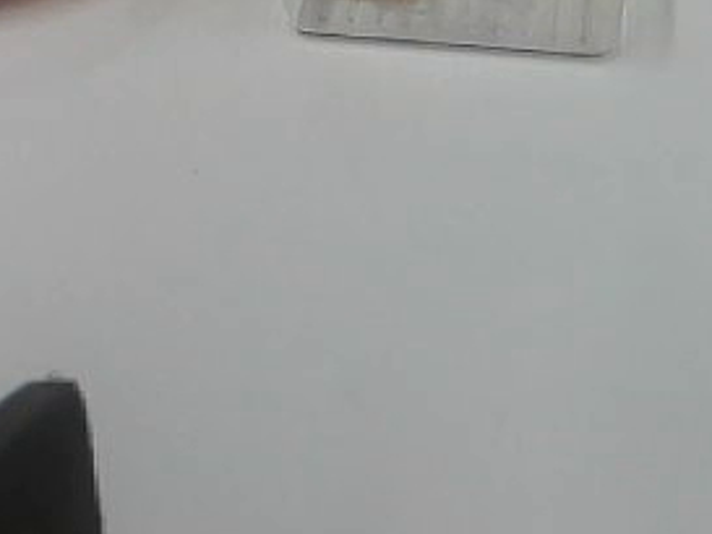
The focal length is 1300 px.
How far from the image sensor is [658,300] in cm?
40.9

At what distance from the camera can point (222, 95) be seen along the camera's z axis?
1.549ft

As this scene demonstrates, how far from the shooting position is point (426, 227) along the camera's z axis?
432 mm

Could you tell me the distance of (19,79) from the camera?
1.586 ft

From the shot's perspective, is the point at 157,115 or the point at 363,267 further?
the point at 157,115

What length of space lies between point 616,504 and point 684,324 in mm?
64

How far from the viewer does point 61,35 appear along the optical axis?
0.49 meters

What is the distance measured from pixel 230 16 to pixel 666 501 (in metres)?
0.24

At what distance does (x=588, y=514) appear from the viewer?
373mm

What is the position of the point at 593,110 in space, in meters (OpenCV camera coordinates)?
(0.084, -0.055, 0.454)

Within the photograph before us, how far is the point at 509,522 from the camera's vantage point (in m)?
0.38

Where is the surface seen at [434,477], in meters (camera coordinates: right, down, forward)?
(0.023, 0.060, 0.383)

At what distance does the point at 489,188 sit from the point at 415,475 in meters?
0.10

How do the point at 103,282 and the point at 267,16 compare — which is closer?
the point at 103,282

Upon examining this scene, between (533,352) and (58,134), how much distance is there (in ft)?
0.61

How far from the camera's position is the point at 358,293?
16.55 inches

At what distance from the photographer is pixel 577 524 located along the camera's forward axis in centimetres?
37.2

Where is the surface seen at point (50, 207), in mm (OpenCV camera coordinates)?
(-101, -21, 449)

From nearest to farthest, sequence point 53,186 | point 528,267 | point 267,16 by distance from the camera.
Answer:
1. point 528,267
2. point 53,186
3. point 267,16

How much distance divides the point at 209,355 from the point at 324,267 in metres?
0.05

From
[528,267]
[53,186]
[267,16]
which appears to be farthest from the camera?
[267,16]

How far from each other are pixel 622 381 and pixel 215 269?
135 mm
